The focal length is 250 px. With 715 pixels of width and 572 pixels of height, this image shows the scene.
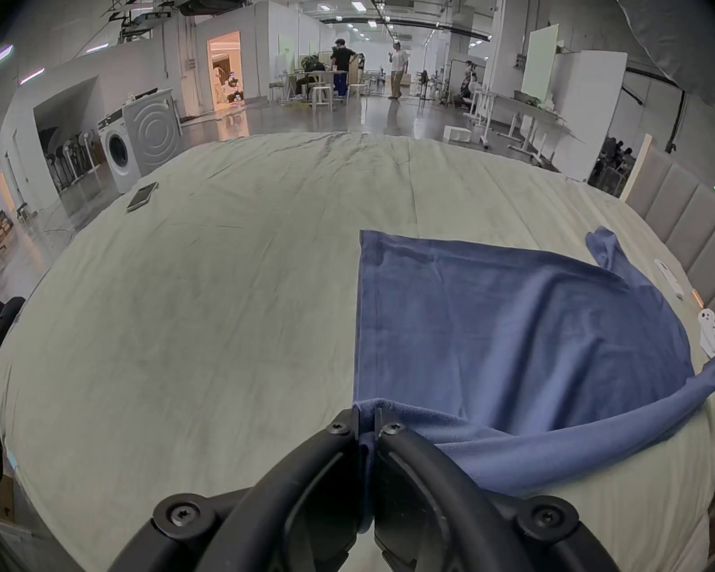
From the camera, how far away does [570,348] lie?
229mm

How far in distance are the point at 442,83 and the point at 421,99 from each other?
728 millimetres

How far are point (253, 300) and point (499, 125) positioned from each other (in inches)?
217.51

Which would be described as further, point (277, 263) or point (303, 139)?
point (303, 139)

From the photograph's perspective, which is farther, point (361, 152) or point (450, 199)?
point (361, 152)

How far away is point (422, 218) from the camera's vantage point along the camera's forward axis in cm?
39.6

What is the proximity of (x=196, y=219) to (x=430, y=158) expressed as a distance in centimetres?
58.2

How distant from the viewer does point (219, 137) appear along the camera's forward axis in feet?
9.950

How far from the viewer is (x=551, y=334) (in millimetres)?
244

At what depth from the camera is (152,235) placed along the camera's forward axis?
37.4cm

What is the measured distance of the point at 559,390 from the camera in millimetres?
190

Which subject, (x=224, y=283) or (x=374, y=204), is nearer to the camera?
(x=224, y=283)

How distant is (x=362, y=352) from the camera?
0.751ft

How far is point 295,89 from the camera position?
15.198 ft

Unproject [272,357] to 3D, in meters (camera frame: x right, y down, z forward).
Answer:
(-0.080, 0.066, 0.224)

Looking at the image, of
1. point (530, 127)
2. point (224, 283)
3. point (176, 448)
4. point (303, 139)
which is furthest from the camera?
point (530, 127)

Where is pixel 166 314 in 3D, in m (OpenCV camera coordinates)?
(-0.233, 0.031, 0.254)

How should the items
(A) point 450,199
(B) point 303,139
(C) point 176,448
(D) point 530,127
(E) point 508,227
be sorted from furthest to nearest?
1. (D) point 530,127
2. (B) point 303,139
3. (A) point 450,199
4. (E) point 508,227
5. (C) point 176,448

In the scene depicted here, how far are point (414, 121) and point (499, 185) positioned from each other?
3.617 meters

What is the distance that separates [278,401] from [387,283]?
0.170 metres

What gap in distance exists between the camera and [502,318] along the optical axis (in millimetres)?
260

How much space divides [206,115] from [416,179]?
23.099 ft

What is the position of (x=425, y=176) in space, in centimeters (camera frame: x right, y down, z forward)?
(14.9, -24.7, 52.5)
